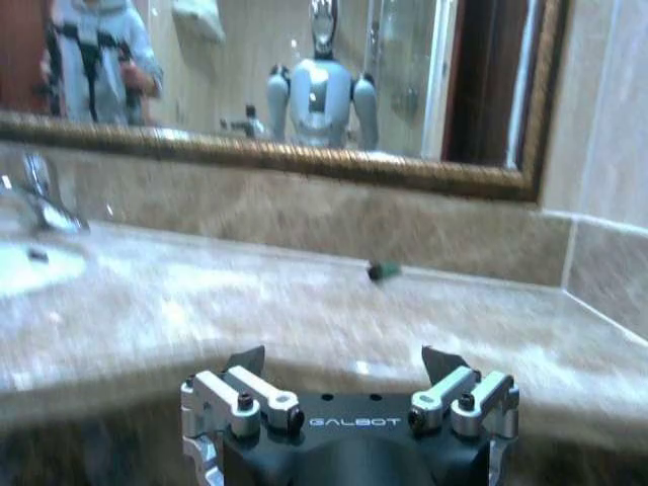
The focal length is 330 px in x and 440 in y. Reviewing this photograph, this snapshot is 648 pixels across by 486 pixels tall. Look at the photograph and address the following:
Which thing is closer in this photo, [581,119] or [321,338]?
[321,338]

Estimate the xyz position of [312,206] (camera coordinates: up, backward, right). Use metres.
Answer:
(0.072, -0.728, -0.030)

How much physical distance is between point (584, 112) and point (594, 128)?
0.098ft

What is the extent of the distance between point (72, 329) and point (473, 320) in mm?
534

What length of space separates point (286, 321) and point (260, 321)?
0.034 m

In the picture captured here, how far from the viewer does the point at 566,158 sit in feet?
2.206

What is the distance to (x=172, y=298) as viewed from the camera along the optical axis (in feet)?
1.539

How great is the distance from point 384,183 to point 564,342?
1.250 ft

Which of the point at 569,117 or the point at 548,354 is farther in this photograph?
the point at 569,117

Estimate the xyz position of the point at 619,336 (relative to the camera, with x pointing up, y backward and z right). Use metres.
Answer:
(-0.101, -0.508, 0.456)

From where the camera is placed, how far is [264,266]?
2.092ft

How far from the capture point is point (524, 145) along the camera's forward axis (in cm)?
65.3

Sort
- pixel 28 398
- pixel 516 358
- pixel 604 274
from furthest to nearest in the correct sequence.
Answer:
pixel 604 274 → pixel 516 358 → pixel 28 398

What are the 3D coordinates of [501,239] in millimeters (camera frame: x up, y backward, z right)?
(16, -695, 373)

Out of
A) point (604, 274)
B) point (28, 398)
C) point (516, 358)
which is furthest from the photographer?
point (604, 274)

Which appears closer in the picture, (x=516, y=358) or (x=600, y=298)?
(x=516, y=358)

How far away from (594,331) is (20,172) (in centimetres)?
114.3

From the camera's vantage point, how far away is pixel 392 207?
710 mm

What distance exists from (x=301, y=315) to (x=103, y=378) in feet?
0.770

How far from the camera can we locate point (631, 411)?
344 millimetres

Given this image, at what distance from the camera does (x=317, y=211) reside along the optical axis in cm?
72.8

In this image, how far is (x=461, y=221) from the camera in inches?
27.53

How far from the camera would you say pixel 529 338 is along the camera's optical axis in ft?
1.536
